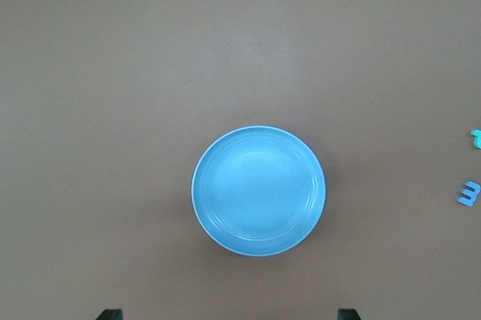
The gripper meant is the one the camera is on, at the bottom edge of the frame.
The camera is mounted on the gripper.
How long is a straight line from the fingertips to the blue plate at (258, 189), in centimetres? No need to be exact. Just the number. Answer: 39
